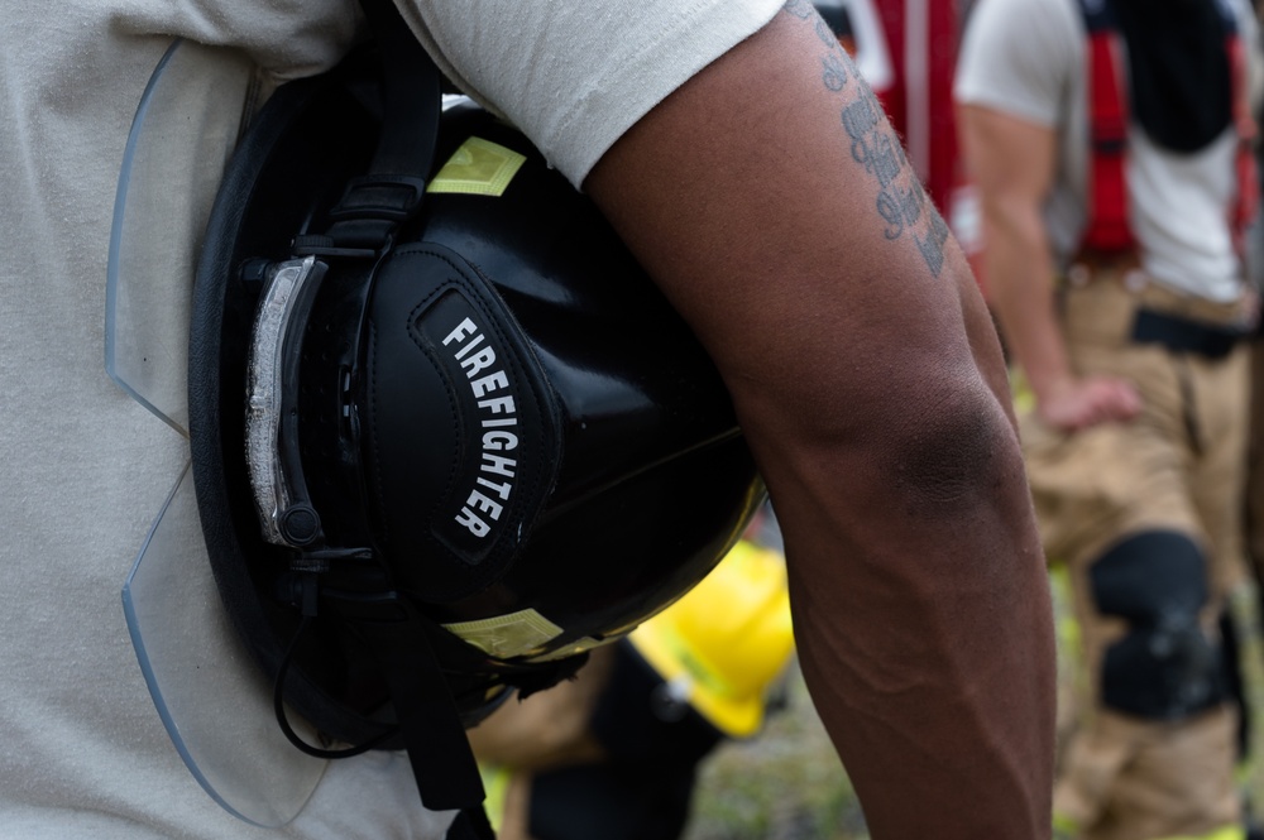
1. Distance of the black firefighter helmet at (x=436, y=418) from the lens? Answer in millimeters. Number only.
946
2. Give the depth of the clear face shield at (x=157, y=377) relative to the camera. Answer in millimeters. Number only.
949
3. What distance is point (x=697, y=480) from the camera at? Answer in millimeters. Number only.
1018
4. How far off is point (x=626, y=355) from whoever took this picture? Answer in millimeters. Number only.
971
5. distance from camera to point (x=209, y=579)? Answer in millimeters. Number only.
977
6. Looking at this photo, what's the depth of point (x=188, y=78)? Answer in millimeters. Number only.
955
